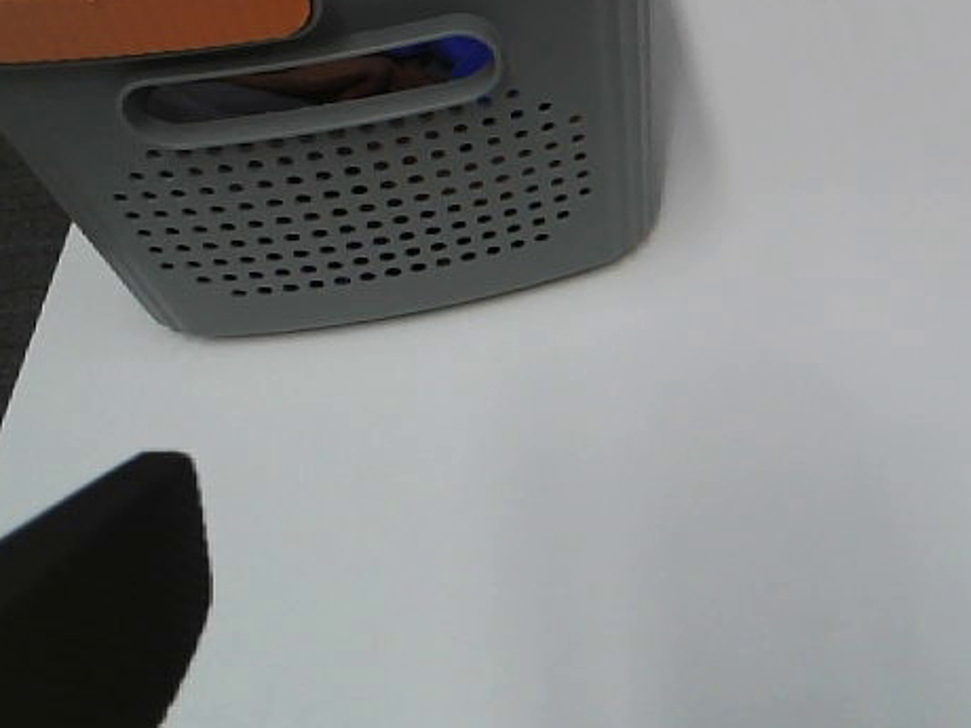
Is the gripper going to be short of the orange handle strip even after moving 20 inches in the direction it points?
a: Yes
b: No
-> b
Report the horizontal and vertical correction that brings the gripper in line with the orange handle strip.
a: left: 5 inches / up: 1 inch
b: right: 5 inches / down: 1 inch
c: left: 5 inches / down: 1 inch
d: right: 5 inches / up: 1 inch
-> a
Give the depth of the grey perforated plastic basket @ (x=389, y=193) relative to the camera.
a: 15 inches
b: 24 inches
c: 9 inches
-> a
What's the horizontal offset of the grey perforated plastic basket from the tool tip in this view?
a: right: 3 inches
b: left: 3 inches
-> b
